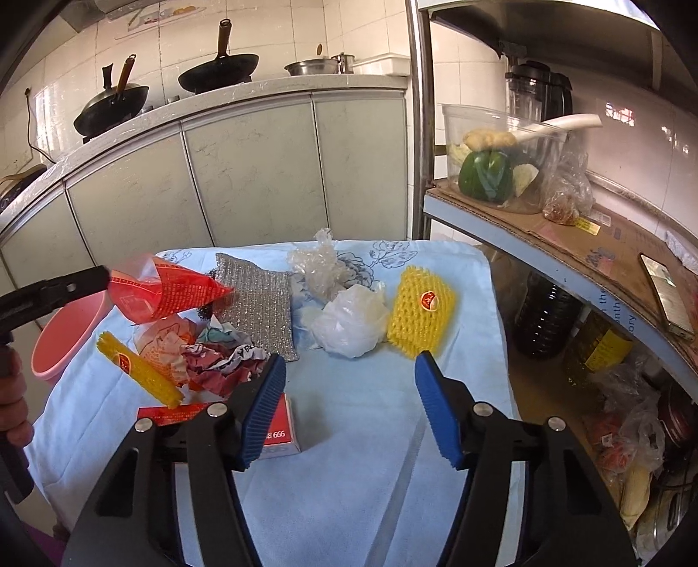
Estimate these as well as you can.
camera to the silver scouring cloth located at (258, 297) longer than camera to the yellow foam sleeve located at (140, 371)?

yes

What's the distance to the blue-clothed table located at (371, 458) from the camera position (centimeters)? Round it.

15 centimeters

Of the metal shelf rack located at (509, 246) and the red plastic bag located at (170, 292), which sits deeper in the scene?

the metal shelf rack

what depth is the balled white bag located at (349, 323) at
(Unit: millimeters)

201 millimeters

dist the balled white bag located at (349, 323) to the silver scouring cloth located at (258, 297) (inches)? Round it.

4 inches

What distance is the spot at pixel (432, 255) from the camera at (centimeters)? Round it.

30 centimeters

